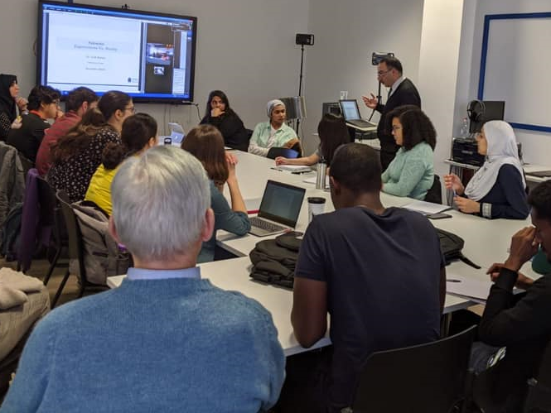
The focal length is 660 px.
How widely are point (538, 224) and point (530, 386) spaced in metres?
0.54

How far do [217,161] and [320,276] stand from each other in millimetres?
1292

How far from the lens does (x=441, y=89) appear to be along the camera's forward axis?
6.19 m

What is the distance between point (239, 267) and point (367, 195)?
68 cm

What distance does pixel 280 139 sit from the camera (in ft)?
20.1

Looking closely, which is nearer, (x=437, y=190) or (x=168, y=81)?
(x=437, y=190)

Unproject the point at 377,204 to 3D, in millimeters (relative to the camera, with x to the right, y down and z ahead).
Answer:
(340, -6, 2211)

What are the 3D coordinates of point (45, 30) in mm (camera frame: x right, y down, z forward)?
(-2300, -1769, 6630)

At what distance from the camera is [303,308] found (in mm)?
1949

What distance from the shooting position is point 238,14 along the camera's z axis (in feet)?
26.1

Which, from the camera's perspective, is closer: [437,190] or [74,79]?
[437,190]

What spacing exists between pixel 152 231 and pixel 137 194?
0.07m

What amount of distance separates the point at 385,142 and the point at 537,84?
164 centimetres

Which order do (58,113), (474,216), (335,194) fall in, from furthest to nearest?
1. (58,113)
2. (474,216)
3. (335,194)

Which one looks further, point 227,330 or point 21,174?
point 21,174

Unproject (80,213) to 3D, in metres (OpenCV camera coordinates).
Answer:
(-0.96, 0.03, 3.26)

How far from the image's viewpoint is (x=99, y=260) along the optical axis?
334 centimetres

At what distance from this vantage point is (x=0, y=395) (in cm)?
258

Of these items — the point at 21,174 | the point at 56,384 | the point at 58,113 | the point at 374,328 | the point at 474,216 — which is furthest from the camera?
the point at 58,113

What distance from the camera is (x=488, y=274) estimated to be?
267 centimetres

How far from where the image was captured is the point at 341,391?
1.95 m

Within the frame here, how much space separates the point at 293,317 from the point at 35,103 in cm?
395

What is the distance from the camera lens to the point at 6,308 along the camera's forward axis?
7.15ft
